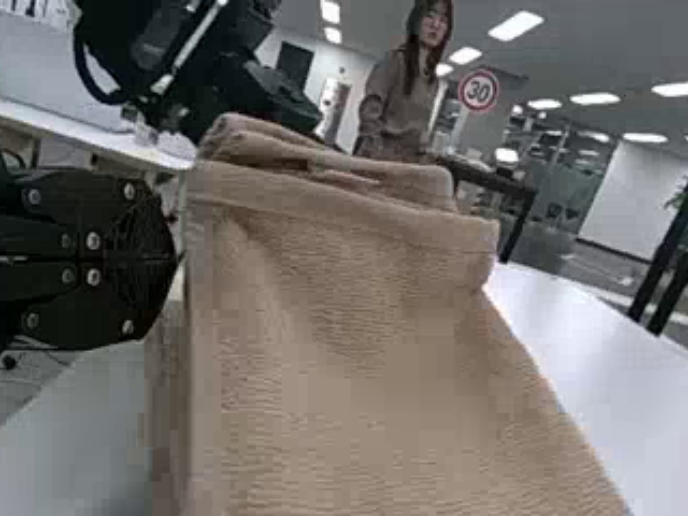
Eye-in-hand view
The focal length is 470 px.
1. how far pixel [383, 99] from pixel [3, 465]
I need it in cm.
approx 200.7 cm
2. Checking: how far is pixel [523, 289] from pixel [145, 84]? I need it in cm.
That's roughly 58.3 cm.
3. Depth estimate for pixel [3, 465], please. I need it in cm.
Estimated at 17.1 cm.
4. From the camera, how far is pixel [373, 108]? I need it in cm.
Its depth is about 202.2 cm.
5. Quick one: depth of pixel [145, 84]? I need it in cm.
29.5 cm.
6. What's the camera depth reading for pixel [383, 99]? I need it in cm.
200.6 cm.
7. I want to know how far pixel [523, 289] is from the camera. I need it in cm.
I'd estimate 69.6 cm.
